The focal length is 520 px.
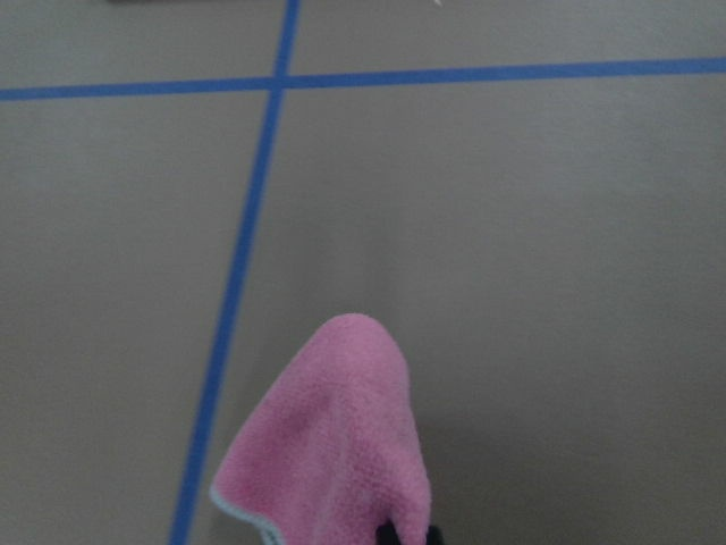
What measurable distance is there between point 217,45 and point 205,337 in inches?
7.51

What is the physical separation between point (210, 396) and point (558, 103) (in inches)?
9.49

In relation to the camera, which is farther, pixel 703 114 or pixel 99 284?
pixel 99 284

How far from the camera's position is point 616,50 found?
0.944ft

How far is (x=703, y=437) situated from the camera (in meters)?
0.224

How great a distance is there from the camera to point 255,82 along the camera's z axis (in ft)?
1.064

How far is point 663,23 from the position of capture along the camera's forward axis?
0.287 m

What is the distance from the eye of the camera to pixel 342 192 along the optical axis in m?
0.291

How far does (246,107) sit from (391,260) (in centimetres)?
13.6

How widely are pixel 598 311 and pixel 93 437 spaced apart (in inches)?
10.28

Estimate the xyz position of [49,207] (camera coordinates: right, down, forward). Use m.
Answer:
(-0.194, -0.039, 0.322)

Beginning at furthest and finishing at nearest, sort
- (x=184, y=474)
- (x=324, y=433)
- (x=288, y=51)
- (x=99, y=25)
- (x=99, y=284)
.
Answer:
(x=99, y=25) → (x=288, y=51) → (x=99, y=284) → (x=184, y=474) → (x=324, y=433)

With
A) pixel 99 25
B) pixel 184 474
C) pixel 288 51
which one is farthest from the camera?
pixel 99 25

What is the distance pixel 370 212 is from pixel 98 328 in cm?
16.4

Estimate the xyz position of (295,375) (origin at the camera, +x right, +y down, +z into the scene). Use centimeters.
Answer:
(-2.8, 4.3, 21.5)

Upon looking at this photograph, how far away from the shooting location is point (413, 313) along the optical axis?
0.262 m

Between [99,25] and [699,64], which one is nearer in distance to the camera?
[699,64]

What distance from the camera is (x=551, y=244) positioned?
262 millimetres

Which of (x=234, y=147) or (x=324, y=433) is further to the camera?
(x=234, y=147)

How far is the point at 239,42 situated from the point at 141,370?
0.693 feet

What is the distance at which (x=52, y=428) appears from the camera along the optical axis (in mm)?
278

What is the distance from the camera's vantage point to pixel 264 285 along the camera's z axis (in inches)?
11.07

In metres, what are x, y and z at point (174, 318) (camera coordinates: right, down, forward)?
(-0.103, 0.026, 0.285)
